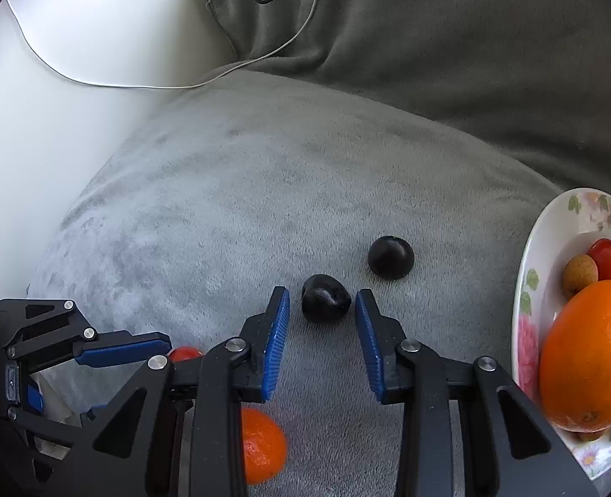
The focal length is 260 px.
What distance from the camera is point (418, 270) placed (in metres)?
0.123

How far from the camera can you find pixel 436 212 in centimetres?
13.4

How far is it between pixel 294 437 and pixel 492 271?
0.128 metres

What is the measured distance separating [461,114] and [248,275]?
0.678 feet

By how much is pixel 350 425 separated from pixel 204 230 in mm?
140

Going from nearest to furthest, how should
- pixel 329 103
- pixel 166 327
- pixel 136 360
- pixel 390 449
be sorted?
pixel 390 449 → pixel 136 360 → pixel 166 327 → pixel 329 103

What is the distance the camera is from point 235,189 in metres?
0.173

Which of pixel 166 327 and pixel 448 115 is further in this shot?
pixel 448 115

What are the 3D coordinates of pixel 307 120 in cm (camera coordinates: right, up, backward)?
(0.1, 10.0, -18.9)

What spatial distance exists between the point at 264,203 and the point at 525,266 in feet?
0.486

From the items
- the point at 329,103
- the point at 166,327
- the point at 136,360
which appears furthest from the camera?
the point at 329,103

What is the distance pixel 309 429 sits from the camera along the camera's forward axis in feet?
0.327

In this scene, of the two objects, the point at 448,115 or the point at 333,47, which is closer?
the point at 448,115

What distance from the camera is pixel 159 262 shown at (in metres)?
0.158

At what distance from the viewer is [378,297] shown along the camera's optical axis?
4.80 inches

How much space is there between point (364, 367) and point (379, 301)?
3.2 centimetres

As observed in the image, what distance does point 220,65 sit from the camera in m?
0.309

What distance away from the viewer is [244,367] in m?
0.071

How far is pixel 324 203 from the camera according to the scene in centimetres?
15.2

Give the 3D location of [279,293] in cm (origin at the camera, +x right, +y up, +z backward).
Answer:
(-1.1, -1.9, -11.0)

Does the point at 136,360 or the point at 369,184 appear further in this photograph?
the point at 369,184

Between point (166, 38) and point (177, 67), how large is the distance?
0.161ft

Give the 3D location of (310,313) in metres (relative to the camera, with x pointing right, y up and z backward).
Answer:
(0.002, -0.029, -0.115)
